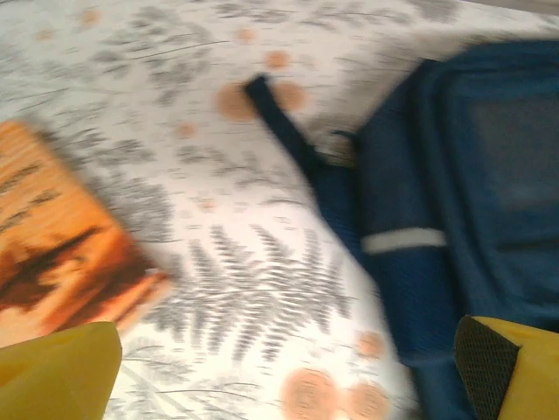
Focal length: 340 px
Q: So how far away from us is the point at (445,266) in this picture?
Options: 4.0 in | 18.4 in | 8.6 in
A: 8.6 in
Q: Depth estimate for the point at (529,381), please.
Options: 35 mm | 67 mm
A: 67 mm
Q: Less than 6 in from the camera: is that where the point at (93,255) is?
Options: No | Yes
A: No
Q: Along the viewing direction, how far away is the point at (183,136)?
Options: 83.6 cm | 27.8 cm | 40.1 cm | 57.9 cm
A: 27.8 cm
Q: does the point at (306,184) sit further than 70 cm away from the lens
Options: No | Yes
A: No
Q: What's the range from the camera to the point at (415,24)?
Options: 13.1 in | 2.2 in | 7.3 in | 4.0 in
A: 13.1 in
